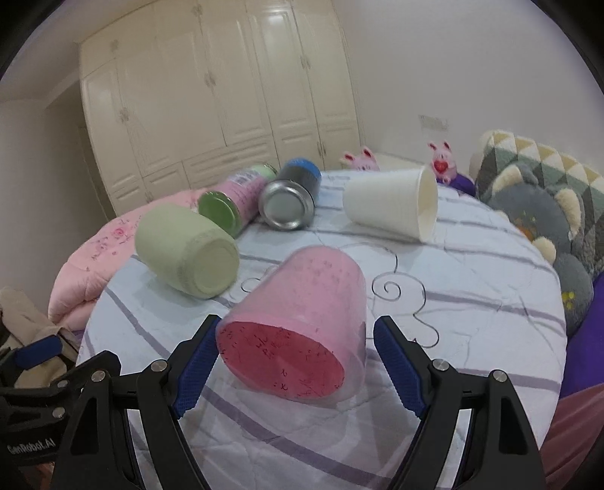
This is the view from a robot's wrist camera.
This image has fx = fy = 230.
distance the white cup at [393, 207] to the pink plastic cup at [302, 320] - 151 mm
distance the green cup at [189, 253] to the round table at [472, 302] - 213 mm
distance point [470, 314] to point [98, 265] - 1022 mm
